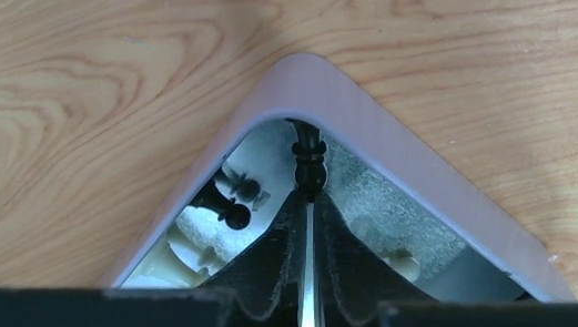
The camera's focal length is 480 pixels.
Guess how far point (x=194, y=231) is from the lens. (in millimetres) 166 mm
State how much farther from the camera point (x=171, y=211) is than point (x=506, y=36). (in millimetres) 22 mm
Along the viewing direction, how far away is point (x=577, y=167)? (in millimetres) 143 mm
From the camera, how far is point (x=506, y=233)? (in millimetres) 142 mm
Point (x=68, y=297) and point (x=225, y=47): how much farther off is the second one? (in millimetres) 104 mm
